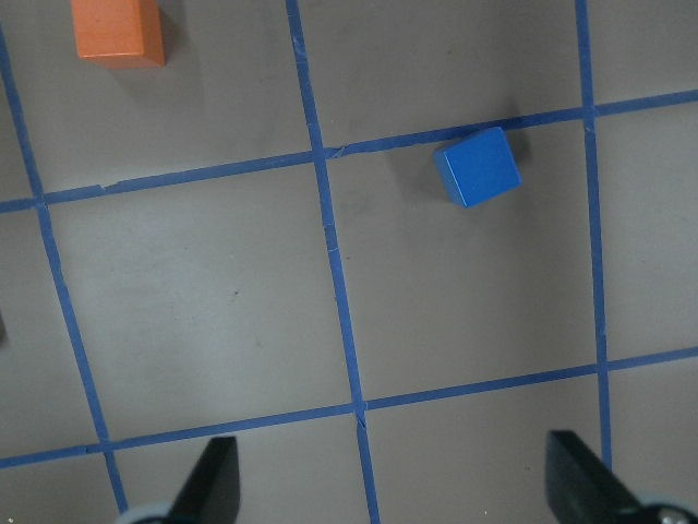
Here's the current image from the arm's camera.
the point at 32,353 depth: 46.6 centimeters
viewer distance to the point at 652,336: 48.4 centimeters
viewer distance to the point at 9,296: 45.5 centimeters
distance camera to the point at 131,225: 44.6 centimeters
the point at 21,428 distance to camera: 48.0 centimeters
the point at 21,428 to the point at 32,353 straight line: 7.9 centimeters
